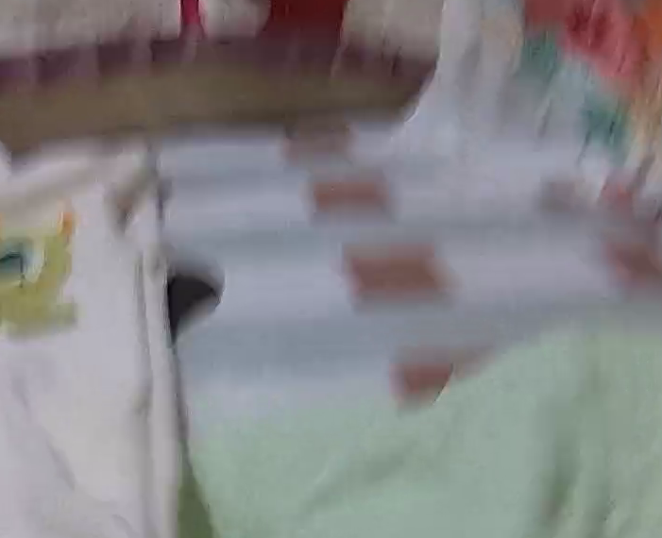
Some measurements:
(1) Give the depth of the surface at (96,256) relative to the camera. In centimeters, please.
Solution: roughly 47.8 cm
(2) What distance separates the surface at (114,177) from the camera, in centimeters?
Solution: roughly 56.1 cm
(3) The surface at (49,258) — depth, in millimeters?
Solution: roughly 477 mm
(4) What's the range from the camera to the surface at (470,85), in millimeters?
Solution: roughly 720 mm
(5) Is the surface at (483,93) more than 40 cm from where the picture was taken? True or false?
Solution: true
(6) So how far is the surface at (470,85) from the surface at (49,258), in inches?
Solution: roughly 18.3 in
